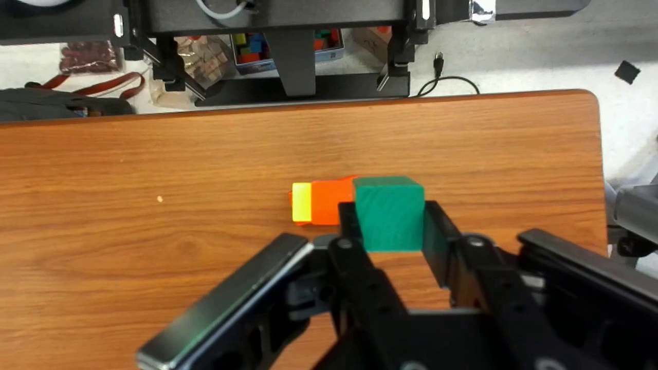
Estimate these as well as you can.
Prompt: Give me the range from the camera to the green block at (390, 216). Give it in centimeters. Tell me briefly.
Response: The camera sees the green block at (390, 216) at a depth of 16.4 cm.

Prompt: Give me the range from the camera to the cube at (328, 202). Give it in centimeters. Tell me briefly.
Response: The camera sees the cube at (328, 202) at a depth of 25.4 cm.

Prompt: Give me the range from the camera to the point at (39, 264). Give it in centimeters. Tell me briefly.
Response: The camera sees the point at (39, 264) at a depth of 34.4 cm.

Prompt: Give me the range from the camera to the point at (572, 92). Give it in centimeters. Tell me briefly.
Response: The camera sees the point at (572, 92) at a depth of 35.0 cm.

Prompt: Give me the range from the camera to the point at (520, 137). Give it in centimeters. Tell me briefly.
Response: The camera sees the point at (520, 137) at a depth of 35.0 cm.

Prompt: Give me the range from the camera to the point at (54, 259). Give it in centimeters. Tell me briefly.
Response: The camera sees the point at (54, 259) at a depth of 34.5 cm.

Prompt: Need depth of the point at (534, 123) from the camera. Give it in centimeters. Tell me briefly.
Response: In this image, the depth of the point at (534, 123) is roughly 34.9 cm.

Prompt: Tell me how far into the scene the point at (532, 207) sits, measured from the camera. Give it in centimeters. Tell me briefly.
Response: In camera coordinates, the point at (532, 207) has a depth of 35.1 cm.

